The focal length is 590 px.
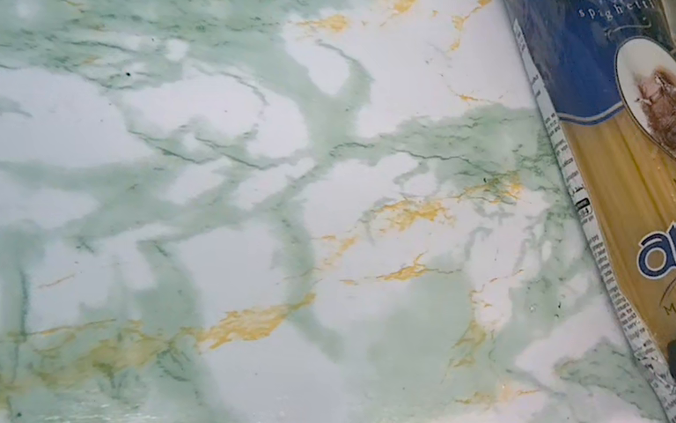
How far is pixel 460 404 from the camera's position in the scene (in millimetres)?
221

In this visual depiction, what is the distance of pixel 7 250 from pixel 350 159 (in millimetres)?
107

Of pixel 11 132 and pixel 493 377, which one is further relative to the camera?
pixel 11 132

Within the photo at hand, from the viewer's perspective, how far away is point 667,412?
0.205 metres

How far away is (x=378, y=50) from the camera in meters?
0.263

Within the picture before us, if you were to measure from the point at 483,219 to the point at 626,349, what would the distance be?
80mm

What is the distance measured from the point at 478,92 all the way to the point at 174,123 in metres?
0.116

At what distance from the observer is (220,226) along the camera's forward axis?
0.240 m

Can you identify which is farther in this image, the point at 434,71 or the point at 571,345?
the point at 434,71

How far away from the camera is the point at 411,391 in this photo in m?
0.222

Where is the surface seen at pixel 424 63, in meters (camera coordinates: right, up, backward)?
(0.038, 0.061, -0.263)

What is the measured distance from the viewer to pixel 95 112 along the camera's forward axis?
9.87 inches

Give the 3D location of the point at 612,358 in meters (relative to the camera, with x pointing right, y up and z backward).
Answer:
(0.111, -0.058, -0.226)

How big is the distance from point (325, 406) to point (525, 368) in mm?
75

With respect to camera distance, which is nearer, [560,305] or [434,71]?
[560,305]

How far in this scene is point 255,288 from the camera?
0.234 meters

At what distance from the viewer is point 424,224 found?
242mm

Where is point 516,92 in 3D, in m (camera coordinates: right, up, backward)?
(0.079, 0.051, -0.261)

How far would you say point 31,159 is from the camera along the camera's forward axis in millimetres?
245

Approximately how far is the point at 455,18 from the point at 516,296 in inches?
4.78

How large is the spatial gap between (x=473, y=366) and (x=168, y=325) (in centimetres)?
10.4
